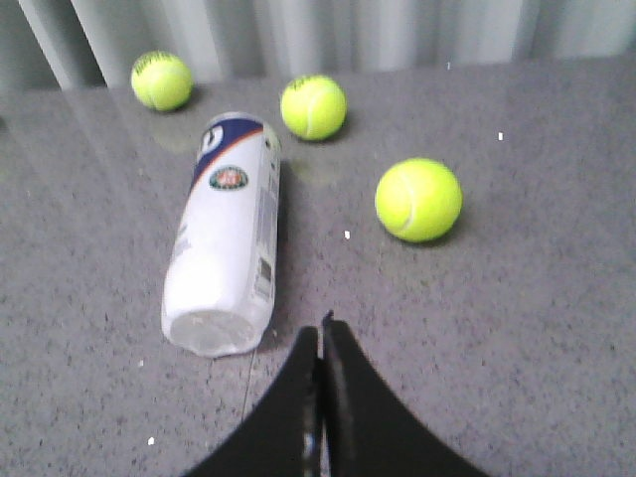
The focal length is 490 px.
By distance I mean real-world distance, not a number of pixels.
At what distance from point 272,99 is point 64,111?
26.5 centimetres

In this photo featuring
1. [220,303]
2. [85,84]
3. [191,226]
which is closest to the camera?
[220,303]

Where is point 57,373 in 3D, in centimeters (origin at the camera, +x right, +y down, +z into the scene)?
(-18.1, 10.3, 34.7)

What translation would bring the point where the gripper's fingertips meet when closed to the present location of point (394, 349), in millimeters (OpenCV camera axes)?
(51, 52, 218)

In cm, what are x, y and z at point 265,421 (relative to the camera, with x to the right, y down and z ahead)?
(-0.7, 3.0, 7.5)

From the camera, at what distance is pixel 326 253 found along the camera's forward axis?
0.403m

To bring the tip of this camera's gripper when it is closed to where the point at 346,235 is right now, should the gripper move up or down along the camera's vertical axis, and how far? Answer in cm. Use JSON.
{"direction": "up", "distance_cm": 2.5}

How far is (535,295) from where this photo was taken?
0.354 m

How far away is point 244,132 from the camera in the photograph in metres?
0.417

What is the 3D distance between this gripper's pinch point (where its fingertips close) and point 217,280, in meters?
0.199

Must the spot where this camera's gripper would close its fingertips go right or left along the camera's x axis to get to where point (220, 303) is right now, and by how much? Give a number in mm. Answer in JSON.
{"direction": "left", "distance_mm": 61}

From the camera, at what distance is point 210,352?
1.103 feet

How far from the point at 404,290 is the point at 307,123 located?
20.6 cm

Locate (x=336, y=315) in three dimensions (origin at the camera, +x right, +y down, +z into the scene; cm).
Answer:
(1.6, 6.5, 35.8)

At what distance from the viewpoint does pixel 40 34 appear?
0.634m

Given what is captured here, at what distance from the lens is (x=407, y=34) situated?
0.617m

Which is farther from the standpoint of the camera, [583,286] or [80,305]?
[80,305]

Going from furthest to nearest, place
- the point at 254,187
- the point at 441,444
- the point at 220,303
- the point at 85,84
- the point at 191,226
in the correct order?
the point at 85,84 → the point at 254,187 → the point at 191,226 → the point at 220,303 → the point at 441,444

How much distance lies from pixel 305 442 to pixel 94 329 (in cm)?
34.6

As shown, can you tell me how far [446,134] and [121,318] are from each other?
13.85 inches

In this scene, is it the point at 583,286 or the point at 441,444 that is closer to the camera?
the point at 441,444

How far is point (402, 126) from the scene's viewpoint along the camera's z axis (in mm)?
523

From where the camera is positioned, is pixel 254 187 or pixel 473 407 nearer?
pixel 473 407

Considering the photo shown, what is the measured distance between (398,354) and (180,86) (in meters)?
0.407

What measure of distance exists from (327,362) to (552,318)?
0.971 feet

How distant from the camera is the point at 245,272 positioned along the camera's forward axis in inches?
12.39

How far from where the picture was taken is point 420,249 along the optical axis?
0.395 meters
